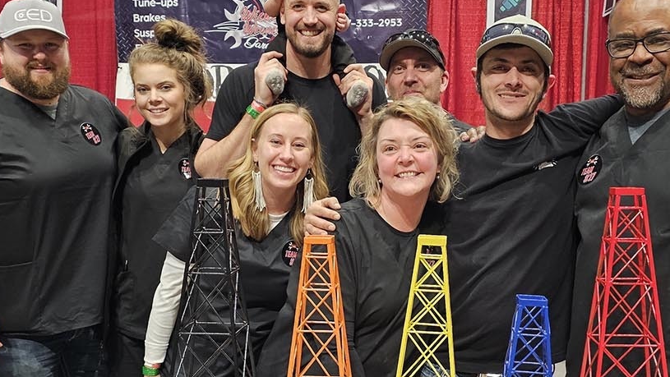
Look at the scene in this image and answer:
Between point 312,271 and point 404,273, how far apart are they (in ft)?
0.72

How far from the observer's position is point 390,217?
171cm

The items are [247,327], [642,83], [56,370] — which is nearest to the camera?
[247,327]

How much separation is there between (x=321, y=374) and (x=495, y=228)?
561 millimetres

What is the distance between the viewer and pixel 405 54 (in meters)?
2.20

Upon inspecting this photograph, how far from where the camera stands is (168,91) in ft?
7.32

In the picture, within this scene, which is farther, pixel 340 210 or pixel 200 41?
pixel 200 41

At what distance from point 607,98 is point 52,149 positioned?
5.25ft

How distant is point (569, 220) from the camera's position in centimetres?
179

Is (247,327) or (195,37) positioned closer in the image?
(247,327)

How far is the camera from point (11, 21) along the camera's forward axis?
6.99 feet

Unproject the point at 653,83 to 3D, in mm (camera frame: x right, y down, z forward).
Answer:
(732, -240, 1650)

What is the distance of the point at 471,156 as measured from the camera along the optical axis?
185cm

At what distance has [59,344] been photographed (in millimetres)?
2149

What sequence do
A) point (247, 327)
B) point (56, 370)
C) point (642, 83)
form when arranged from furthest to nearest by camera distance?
1. point (56, 370)
2. point (642, 83)
3. point (247, 327)

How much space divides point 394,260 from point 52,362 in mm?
1166

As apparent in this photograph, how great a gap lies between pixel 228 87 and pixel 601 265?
1365mm

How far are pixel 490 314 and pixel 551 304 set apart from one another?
0.17m

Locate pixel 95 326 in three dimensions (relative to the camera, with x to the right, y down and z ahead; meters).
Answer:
(-0.74, 0.43, 2.18)

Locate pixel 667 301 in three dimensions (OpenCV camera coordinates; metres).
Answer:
(0.75, 0.25, 1.59)

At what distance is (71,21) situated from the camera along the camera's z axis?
5.14m

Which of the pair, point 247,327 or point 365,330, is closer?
point 247,327

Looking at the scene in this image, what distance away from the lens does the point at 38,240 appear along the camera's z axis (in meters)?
2.10
